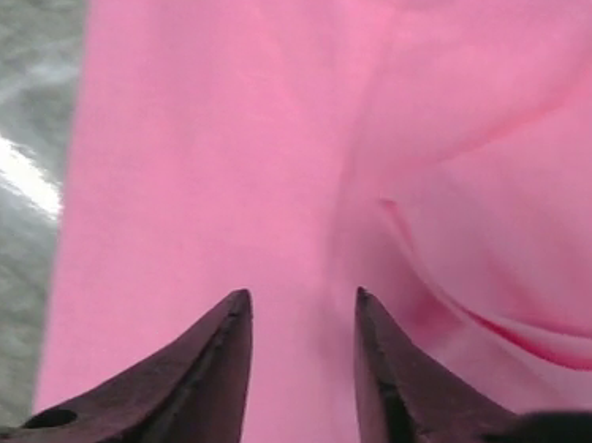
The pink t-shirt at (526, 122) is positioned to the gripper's right.
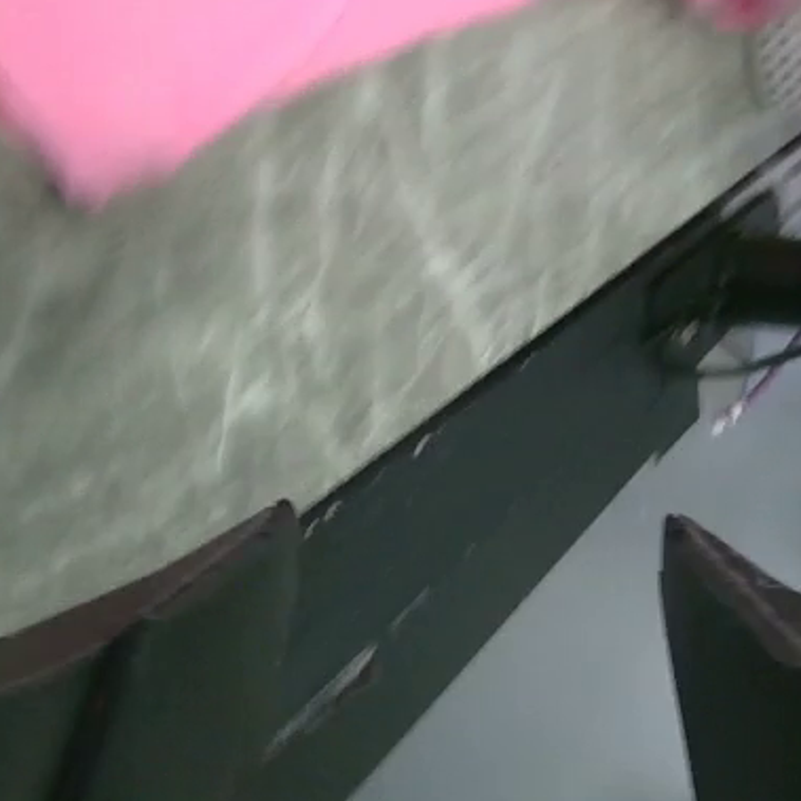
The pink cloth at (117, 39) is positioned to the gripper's left.
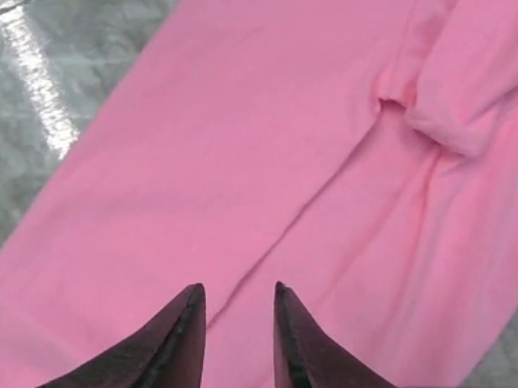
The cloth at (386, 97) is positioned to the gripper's right.
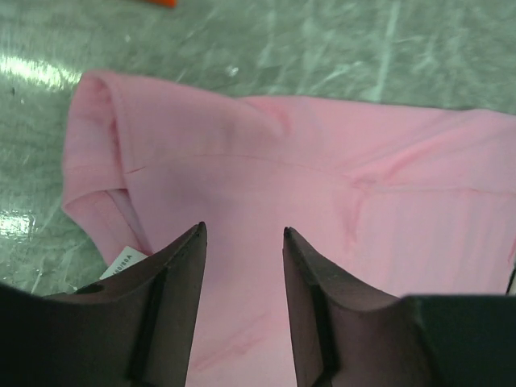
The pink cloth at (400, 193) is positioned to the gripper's right.
